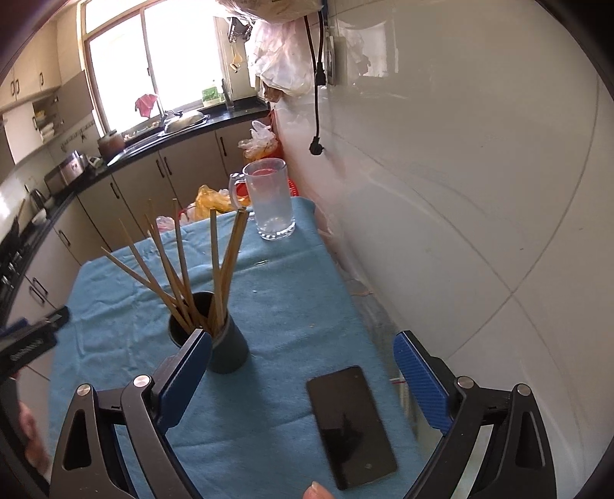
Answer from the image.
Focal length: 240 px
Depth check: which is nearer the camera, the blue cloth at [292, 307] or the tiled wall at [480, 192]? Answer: The tiled wall.
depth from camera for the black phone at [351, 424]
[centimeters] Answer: 23.9 cm.
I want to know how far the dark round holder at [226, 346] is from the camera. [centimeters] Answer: 26.1 cm.
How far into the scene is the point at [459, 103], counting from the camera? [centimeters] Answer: 16.6 cm.
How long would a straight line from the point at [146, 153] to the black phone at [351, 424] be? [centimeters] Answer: 156.3 cm.
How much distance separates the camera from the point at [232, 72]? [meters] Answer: 1.220 m.
